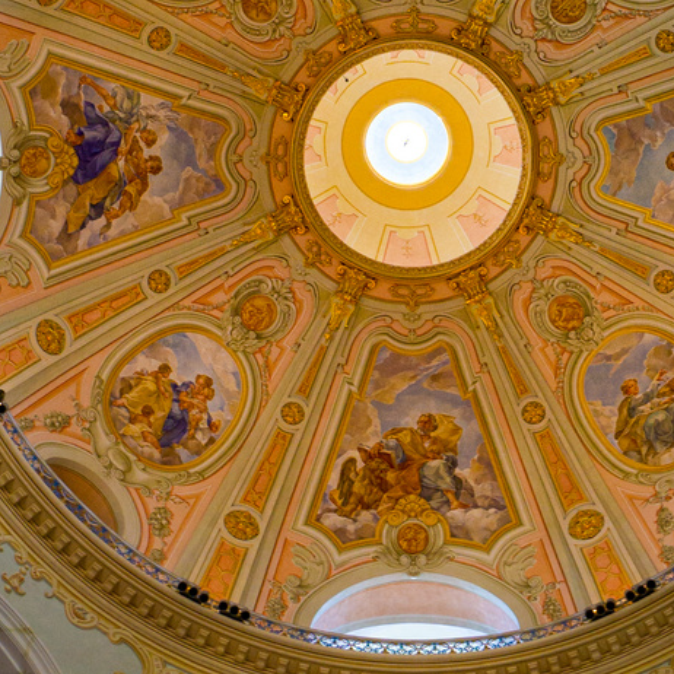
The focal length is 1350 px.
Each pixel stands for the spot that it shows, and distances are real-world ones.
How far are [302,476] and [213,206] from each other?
4196mm

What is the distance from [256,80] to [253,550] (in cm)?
678

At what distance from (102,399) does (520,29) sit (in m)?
7.94

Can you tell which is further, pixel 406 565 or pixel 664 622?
pixel 406 565

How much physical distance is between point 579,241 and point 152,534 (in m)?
7.38

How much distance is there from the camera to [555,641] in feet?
49.3

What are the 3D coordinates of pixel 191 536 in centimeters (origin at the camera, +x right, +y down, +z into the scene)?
(-185, 251, 1783)

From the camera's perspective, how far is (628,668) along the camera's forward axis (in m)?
14.8

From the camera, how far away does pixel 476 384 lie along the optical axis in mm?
19616

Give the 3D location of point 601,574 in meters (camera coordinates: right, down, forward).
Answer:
(3.36, 2.97, 17.41)

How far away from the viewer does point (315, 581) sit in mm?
17721

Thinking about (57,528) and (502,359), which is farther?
(502,359)

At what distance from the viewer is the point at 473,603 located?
1762 centimetres

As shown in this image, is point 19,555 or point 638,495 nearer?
point 19,555

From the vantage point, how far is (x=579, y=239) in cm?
1972

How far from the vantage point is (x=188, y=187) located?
64.8ft

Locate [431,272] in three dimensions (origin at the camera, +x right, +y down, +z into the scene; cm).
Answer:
(141, -98, 2009)

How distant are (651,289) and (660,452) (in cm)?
243

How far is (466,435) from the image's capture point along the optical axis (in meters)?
19.4

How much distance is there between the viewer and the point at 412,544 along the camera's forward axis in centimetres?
1827

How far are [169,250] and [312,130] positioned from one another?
2964mm
